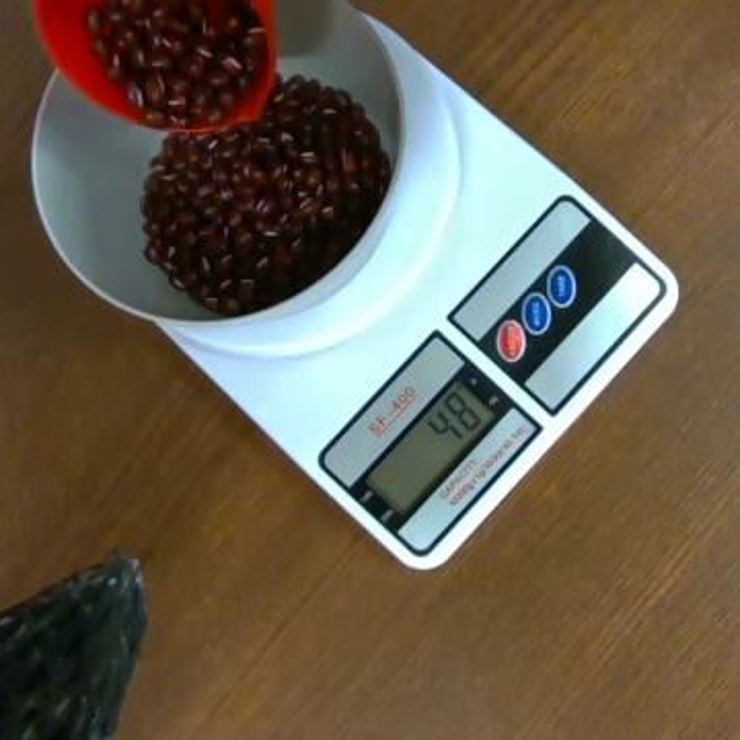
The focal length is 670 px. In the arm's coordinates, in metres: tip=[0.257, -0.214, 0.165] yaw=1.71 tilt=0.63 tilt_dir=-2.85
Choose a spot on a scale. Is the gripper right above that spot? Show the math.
Scale: at (416, 377)
Spot straight below the gripper: (508, 529)
Gap right in the picture: about -0.034 m
Gap up in the picture: about 0.057 m
Picture right, in the arm's axes = (cos(yaw), sin(yaw)) = (cos(1.71), sin(1.71)) = (-0.139, 0.990)
Picture up, in the arm's axes = (-sin(yaw), cos(yaw)) = (-0.990, -0.139)
Move = gap right * picture right + gap up * picture up = -0.034 * (-0.139, 0.990) + 0.057 * (-0.990, -0.139) = (-0.052, -0.042) m
Goal = tip + move = (0.257, -0.214) + (-0.052, -0.042) = (0.205, -0.256) m
Distance to move = sqrt((-0.052)^2 + (-0.042)^2) = 0.067 m
Lined up (within 0.02 m)? 0.067 >= 0.02, so no
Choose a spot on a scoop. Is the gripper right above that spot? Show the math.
Scoop: at (56, 31)
Spot straight below the gripper: (508, 529)
Gap right in the picture: about -0.109 m
Gap up in the picture: about 0.128 m
Picture right, in the arm's axes = (cos(yaw), sin(yaw)) = (cos(1.71), sin(1.71)) = (-0.139, 0.990)
Picture up, in the arm's axes = (-sin(yaw), cos(yaw)) = (-0.990, -0.139)
Move = gap right * picture right + gap up * picture up = -0.109 * (-0.139, 0.990) + 0.128 * (-0.990, -0.139) = (-0.112, -0.126) m
Goal = tip + move = (0.257, -0.214) + (-0.112, -0.126) = (0.145, -0.340) m
Distance to move = sqrt((-0.112)^2 + (-0.126)^2) = 0.169 m
Lined up (within 0.02 m)? 0.169 >= 0.02, so no
